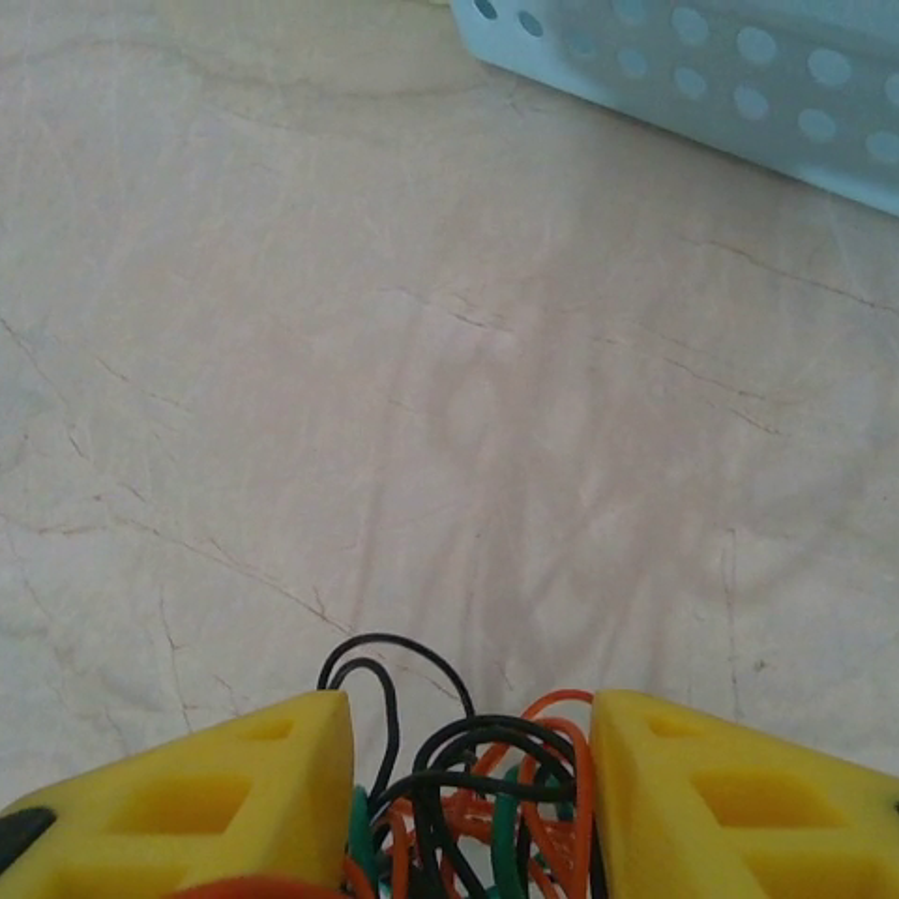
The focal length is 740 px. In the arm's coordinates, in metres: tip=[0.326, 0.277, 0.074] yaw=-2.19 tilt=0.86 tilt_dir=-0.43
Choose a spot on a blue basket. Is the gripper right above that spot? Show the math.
Blue basket: pixel (804, 94)
Going straight down, the gripper lands at: (512, 732)
Gap right in the picture ~ 0.063 m
Gap up in the picture ~ 0.118 m
Picture right, in the arm's axes = (cos(yaw), sin(yaw)) = (cos(-2.19), sin(-2.19)) = (-0.580, -0.814)
Picture up, in the arm's axes = (-sin(yaw), cos(yaw)) = (0.814, -0.580)
Move = gap right * picture right + gap up * picture up = 0.063 * (-0.580, -0.814) + 0.118 * (0.814, -0.580) = (0.060, -0.120) m
Target = tip + move = (0.326, 0.277) + (0.060, -0.120) = (0.386, 0.157) m
Length of the move = sqrt(0.060**2 + (-0.120)**2) = 0.134 m
Lined up (within 0.02 m)? 0.134 >= 0.02, so no
